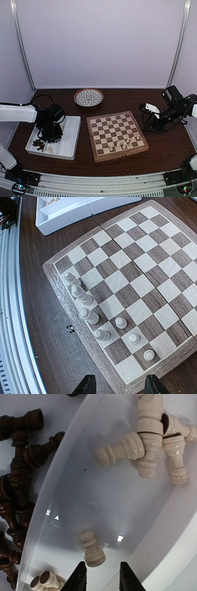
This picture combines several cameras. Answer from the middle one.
### What translation, sideways and vertical only, points the jaws at the board at pixel column 152, row 284? Report lengths in metres.
0.051 to the right and 0.018 up

### Still short of the board at pixel column 152, row 284 after the jaws advance 0.3 m straight ahead? Reply YES or NO.
NO

### Robot self-check: advance 0.08 m in gripper direction; still short of the metal rail at pixel column 8, row 329? Reply YES or NO.
YES

### Where is the metal rail at pixel column 8, row 329 left-right relative to the gripper fingers, and how far? Report lengths in metres.
0.245 to the left

